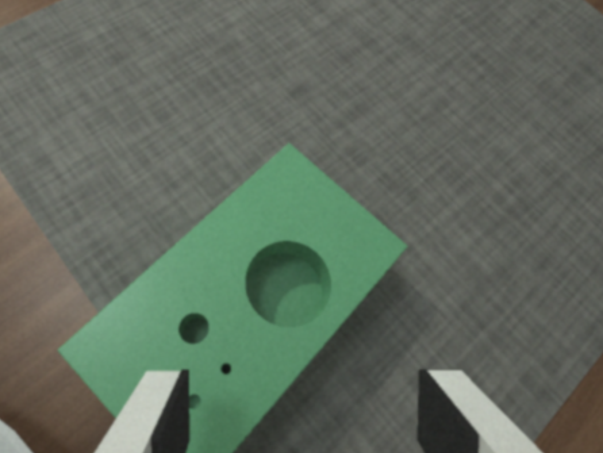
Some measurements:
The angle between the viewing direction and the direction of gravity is 21°.
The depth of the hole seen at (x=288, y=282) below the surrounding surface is 2.0 cm.
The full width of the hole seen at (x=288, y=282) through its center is 3.6 cm.
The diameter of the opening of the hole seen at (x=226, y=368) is 0.4 cm.
